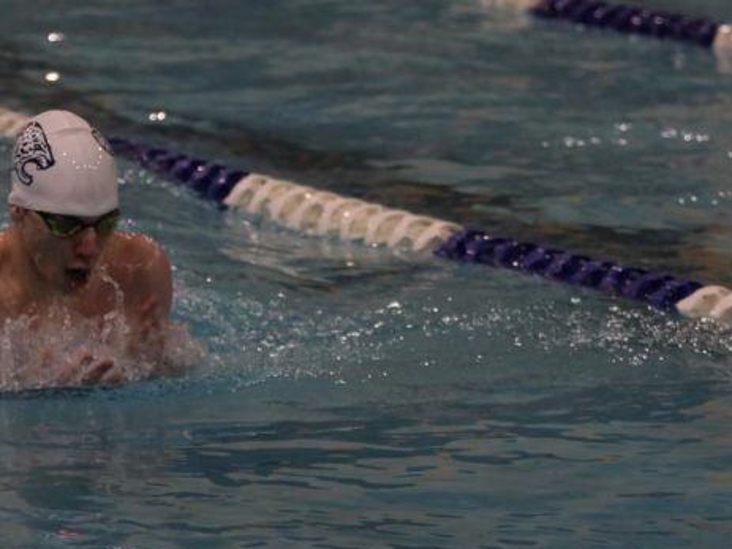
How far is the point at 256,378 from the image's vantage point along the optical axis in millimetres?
9858

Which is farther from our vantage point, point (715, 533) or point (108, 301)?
point (108, 301)

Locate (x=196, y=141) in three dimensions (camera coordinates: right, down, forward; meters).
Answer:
(-0.43, -0.34, 13.66)

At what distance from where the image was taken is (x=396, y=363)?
1001 centimetres

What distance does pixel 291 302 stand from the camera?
36.0 feet

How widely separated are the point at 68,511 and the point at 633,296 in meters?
2.80

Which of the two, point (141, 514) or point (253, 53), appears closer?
point (141, 514)

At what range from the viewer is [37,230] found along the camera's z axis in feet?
31.1

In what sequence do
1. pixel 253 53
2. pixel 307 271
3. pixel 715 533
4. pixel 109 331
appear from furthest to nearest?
pixel 253 53
pixel 307 271
pixel 109 331
pixel 715 533

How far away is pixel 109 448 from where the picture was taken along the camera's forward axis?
9.04m

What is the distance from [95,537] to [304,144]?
562 centimetres

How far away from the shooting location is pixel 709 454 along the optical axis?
886cm

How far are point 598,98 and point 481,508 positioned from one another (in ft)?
20.1

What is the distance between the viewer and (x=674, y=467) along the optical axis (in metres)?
8.72

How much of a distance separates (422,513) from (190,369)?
5.62 feet

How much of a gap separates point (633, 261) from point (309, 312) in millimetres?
970

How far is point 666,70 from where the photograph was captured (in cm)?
1508

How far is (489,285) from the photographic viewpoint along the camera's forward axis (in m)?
11.2

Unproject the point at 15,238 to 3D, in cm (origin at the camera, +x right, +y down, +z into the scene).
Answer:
(-63, -7, 972)

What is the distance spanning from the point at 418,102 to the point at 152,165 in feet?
4.48

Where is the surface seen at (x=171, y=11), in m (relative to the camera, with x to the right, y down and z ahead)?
(-0.60, -0.80, 16.53)

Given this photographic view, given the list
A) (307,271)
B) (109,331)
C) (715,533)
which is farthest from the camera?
(307,271)

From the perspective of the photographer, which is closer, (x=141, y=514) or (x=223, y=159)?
(x=141, y=514)
